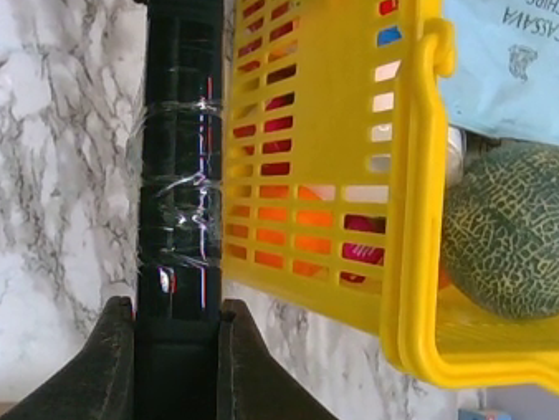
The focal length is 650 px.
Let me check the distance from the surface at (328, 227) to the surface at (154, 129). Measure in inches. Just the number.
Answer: 9.7
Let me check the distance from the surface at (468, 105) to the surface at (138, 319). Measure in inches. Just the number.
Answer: 14.9
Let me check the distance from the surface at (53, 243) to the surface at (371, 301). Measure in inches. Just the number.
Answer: 8.9
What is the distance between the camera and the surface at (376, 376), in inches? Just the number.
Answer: 23.4
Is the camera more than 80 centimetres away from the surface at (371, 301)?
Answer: nope
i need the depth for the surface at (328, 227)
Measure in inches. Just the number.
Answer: 14.5
